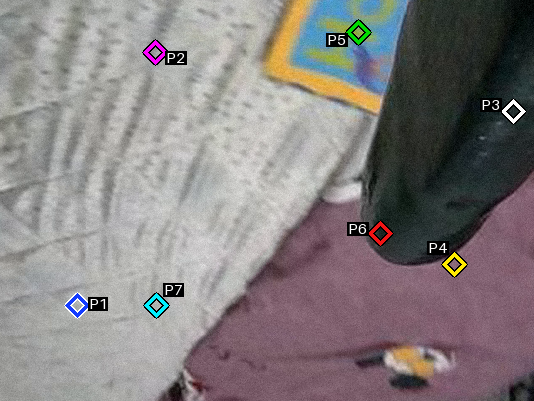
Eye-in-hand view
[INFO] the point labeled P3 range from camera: 6.6 centimeters
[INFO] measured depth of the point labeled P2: 55.9 centimeters
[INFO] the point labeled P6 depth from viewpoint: 9.8 centimeters
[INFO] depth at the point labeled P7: 88.8 centimeters
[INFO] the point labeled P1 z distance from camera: 91.0 centimeters
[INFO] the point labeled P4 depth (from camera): 72.3 centimeters
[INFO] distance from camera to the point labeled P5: 52.1 centimeters
